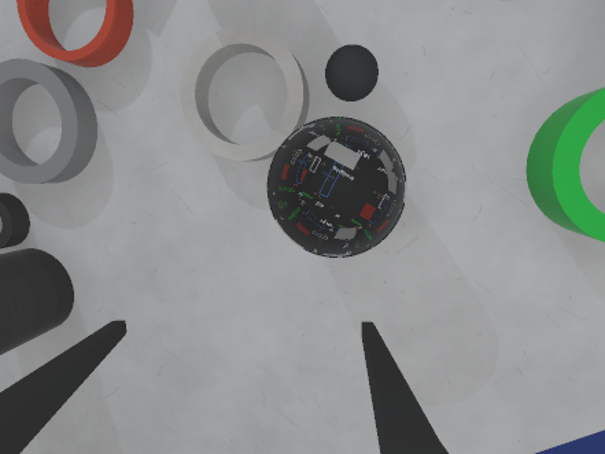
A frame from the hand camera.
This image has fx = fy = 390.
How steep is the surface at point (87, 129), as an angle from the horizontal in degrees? 90
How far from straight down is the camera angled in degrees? 15
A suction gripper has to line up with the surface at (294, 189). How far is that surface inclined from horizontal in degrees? 73
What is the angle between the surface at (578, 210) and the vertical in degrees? 90
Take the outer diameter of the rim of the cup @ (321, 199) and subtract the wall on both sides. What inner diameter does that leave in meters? 0.091
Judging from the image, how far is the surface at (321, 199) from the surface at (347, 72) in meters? 0.100
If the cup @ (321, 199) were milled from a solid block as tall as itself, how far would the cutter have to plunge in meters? 0.061
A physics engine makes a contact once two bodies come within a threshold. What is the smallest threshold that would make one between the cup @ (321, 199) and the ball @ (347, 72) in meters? 0.022
